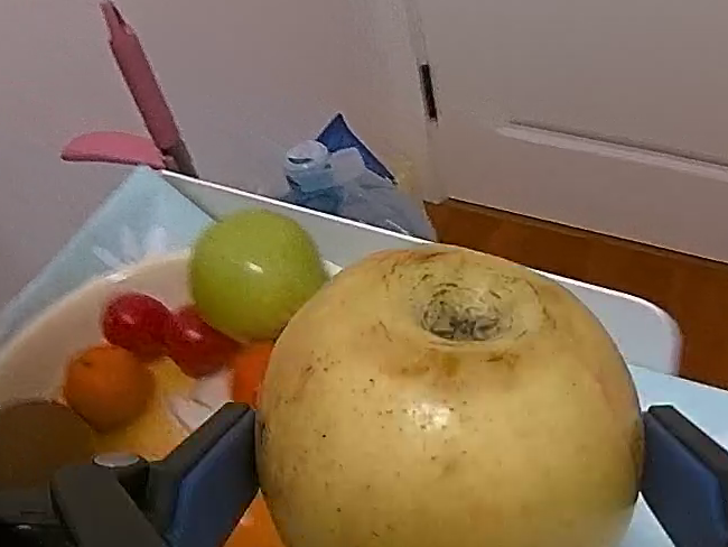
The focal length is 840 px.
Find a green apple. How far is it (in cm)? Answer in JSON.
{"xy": [253, 266], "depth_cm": 31.5}
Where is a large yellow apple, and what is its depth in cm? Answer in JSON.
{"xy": [446, 408], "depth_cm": 11.0}
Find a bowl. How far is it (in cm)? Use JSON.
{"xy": [24, 368], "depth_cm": 34.0}
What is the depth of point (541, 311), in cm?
12.5
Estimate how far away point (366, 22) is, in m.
1.385
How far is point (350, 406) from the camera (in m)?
0.112
